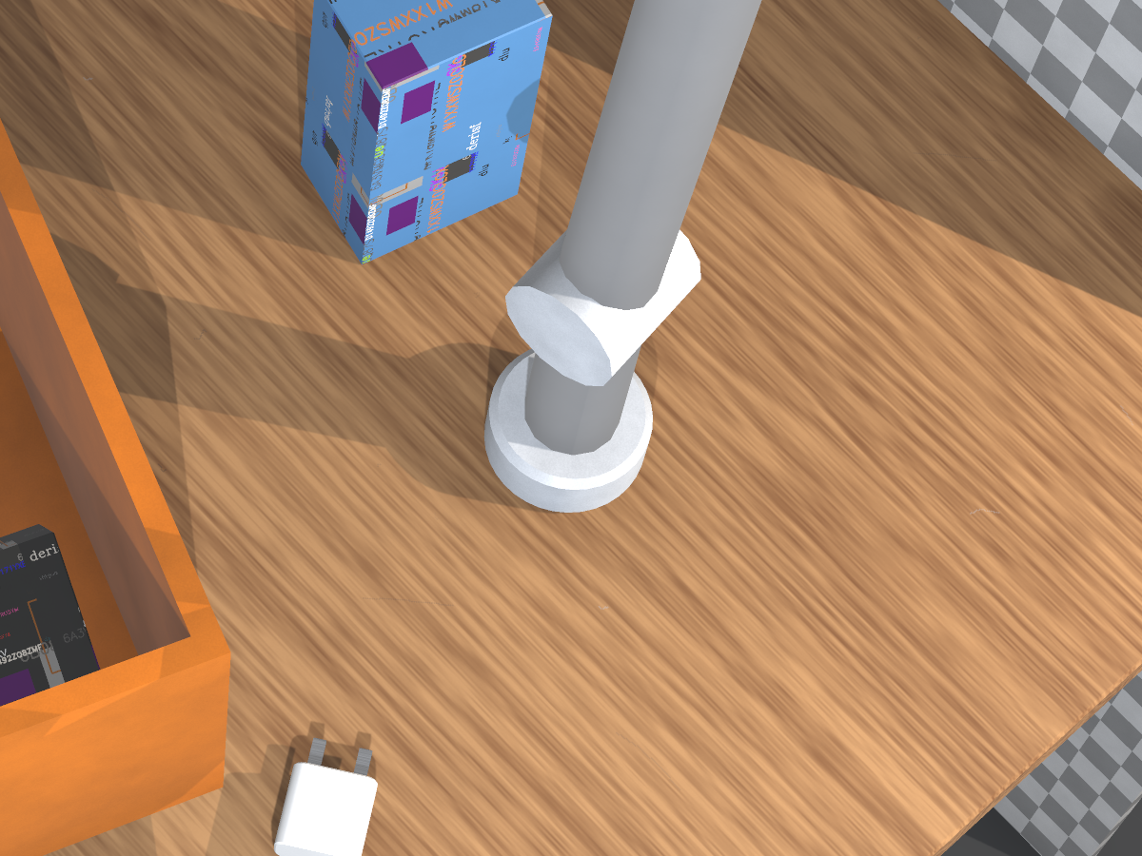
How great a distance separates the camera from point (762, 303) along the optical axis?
175.3cm

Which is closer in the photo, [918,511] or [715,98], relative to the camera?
[715,98]

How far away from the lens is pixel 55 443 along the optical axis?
1652 mm

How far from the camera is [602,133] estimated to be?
4.655ft

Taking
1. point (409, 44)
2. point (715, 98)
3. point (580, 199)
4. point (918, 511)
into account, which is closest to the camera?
point (715, 98)

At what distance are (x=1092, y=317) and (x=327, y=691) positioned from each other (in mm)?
444

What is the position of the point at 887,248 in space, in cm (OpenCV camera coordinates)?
(16.3, -9.2, 177.5)

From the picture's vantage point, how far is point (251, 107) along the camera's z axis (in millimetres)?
1769

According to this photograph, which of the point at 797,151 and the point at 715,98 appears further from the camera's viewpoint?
the point at 797,151

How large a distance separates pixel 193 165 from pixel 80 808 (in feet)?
1.195

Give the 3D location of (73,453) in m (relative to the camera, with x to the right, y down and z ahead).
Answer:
(-0.231, 0.012, 1.605)

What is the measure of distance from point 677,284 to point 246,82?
33.2 centimetres

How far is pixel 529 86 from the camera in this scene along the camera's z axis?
65.43 inches

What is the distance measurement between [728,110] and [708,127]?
41.1 cm

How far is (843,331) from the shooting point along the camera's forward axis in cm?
175.1

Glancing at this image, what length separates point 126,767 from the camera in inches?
60.20

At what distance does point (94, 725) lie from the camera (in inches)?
57.70
